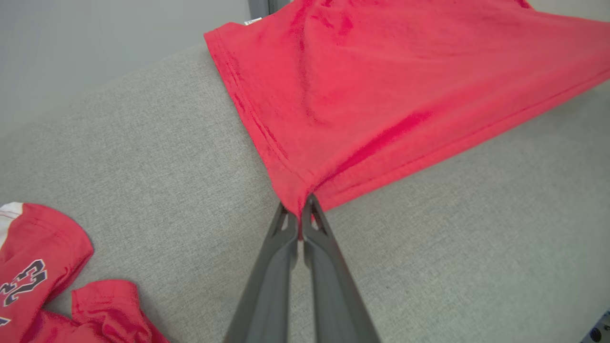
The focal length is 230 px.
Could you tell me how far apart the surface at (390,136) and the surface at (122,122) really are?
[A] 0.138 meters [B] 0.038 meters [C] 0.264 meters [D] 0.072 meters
[C]
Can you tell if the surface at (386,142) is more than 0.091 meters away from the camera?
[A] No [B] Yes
[B]
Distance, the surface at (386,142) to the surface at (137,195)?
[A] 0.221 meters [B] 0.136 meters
[A]
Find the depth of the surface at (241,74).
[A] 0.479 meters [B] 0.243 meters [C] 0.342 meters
[B]
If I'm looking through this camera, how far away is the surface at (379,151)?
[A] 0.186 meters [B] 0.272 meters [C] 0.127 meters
[A]
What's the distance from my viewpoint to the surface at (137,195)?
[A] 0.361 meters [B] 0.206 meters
[B]
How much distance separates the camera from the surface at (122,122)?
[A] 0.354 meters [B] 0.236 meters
[B]
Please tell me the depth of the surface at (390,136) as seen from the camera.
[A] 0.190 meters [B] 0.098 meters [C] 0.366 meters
[A]
